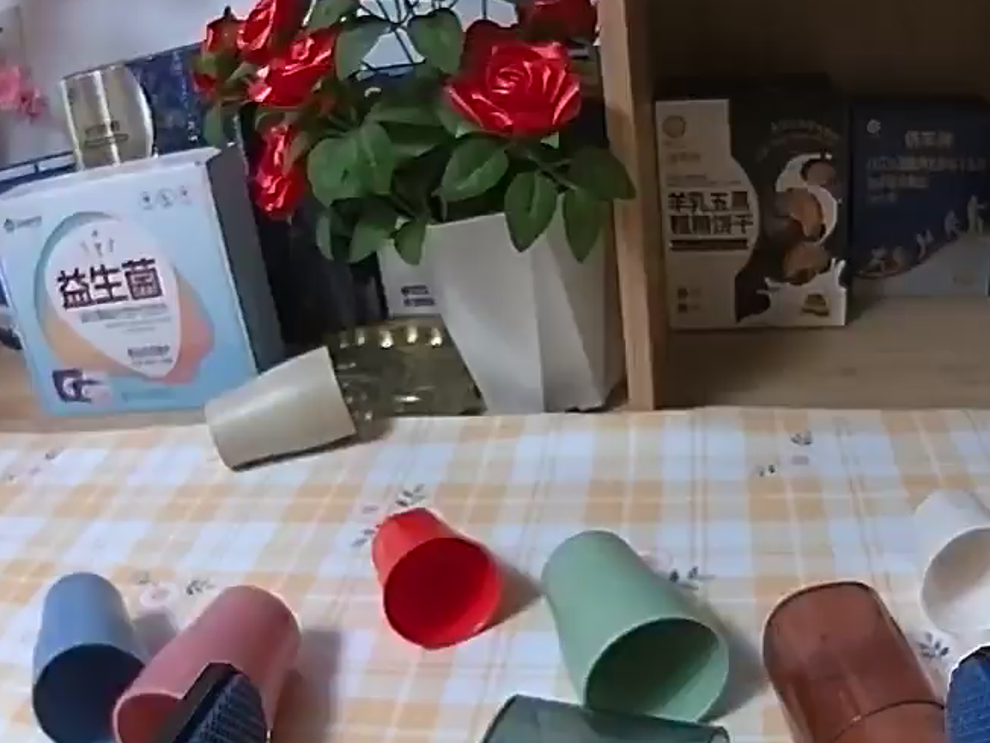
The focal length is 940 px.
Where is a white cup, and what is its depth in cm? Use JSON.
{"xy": [980, 575], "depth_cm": 48.6}
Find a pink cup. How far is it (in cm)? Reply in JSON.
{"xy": [246, 629], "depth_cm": 44.3}
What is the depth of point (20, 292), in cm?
80.3
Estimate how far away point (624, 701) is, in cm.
45.0
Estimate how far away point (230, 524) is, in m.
0.624
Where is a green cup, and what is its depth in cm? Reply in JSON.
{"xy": [633, 678], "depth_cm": 46.2}
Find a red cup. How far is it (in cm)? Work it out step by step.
Position in the image: (441, 588)
Opposite edges: (425, 509), (452, 645)
Apparent size = sqrt((452 - 425)**2 + (645 - 509)**2) = 139 px
Physical size ~ 7.7 cm
Depth = focal length * physical size / apparent size = 940 * 7.7 / 139 = 52.1 cm
